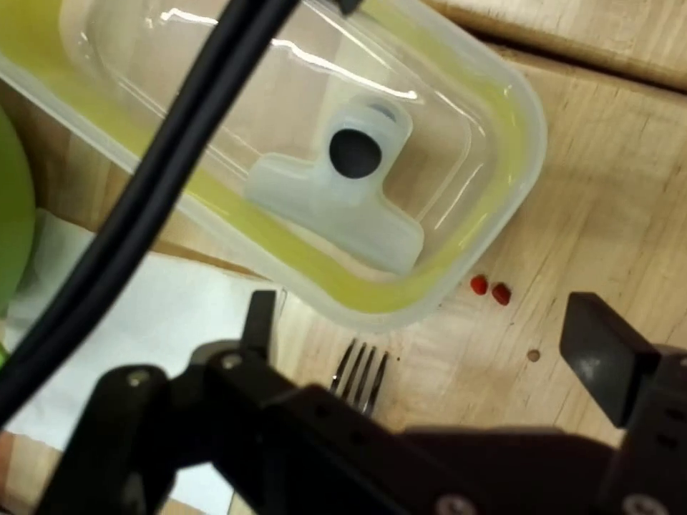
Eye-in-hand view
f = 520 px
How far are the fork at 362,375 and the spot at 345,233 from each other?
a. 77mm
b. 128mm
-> a
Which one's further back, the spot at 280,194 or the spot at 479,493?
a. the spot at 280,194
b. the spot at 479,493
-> a
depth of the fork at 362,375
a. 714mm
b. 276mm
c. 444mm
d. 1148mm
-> b
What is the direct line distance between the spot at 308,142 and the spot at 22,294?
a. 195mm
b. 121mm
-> a
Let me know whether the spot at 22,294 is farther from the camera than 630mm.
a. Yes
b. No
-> b
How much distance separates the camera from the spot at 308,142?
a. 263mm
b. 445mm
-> a
